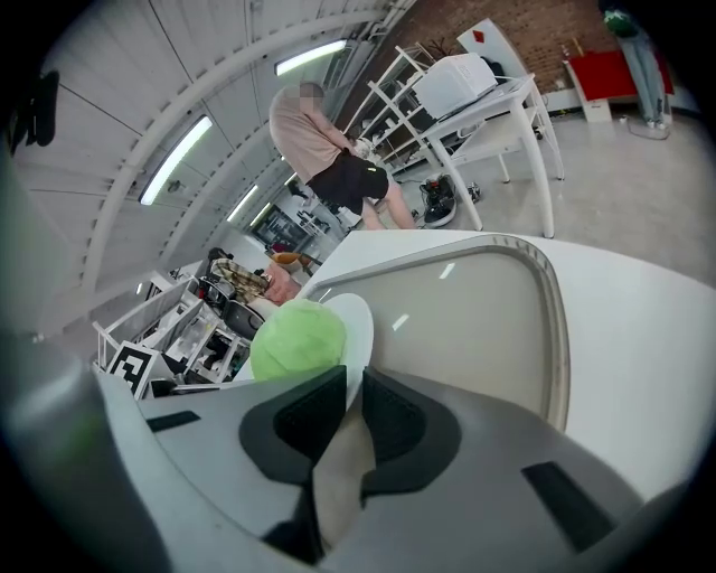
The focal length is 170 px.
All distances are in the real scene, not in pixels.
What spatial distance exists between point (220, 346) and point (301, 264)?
2.491 meters

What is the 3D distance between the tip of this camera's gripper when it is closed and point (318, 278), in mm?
294

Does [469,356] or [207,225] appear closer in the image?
[469,356]

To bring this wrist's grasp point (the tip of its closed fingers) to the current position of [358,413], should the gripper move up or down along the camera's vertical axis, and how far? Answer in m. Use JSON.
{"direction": "down", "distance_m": 0.044}

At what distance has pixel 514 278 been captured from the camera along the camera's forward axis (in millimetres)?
87

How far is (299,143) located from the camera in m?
0.792

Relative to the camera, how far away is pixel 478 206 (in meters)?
1.266

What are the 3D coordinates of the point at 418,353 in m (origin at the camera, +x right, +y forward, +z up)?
(0.043, 0.107, -0.048)

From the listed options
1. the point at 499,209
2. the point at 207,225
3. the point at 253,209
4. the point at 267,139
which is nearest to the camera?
the point at 499,209

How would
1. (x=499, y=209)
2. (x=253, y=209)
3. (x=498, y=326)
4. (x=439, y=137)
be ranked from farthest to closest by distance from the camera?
(x=253, y=209) > (x=499, y=209) > (x=439, y=137) > (x=498, y=326)

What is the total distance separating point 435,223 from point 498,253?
1.587 metres

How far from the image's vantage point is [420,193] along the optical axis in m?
2.298

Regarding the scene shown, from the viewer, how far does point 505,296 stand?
86 mm

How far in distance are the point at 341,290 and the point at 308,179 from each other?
986 millimetres

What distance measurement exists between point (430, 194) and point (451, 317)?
1.868 m

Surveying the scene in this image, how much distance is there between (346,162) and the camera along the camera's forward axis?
86.8cm

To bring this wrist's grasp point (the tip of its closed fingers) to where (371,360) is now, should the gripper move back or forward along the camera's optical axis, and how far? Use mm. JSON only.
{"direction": "forward", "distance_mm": 24}

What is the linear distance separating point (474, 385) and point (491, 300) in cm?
5.4

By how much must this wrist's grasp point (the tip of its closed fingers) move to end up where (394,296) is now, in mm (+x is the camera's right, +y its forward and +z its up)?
(44, 56, 40)

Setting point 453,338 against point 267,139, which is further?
point 267,139

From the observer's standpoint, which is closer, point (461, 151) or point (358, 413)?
point (358, 413)

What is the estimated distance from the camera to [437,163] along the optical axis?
240.5 cm

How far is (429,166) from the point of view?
9.025 feet

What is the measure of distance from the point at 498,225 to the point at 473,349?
1448mm

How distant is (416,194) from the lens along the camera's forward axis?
233.5 centimetres

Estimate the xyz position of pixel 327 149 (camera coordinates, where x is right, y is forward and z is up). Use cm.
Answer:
(-17.0, 83.0, 78.0)

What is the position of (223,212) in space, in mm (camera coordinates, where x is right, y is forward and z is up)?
(-3474, 3548, 1846)
